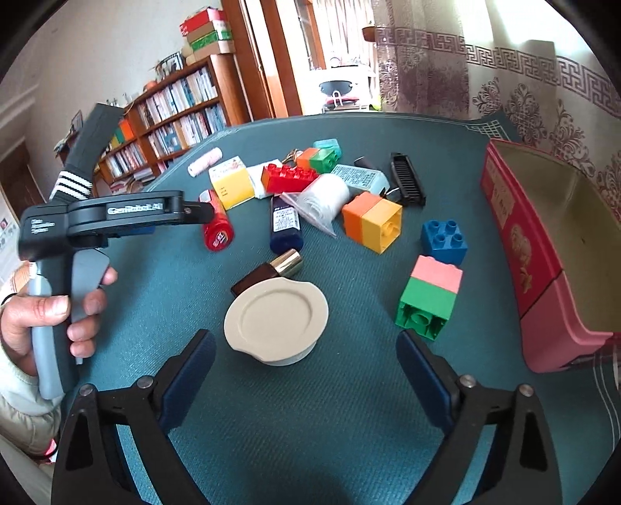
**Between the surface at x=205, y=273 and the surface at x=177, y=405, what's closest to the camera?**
The surface at x=177, y=405.

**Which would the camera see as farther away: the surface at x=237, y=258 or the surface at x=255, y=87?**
The surface at x=255, y=87.

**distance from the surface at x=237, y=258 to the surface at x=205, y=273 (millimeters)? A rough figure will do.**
~36 mm.

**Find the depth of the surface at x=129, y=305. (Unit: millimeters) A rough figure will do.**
~208 mm.

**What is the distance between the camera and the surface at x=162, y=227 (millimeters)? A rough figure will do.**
~301 mm.

